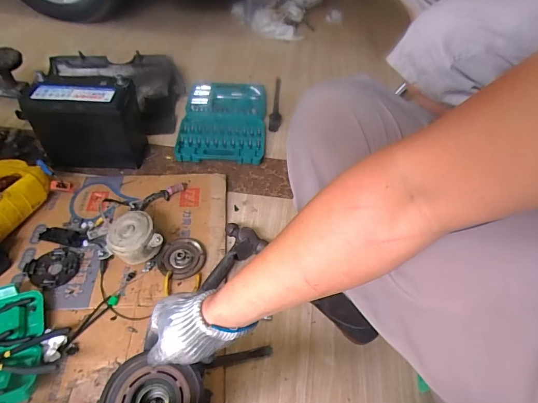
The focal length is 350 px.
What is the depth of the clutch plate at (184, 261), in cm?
75.5
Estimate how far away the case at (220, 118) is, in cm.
108.7
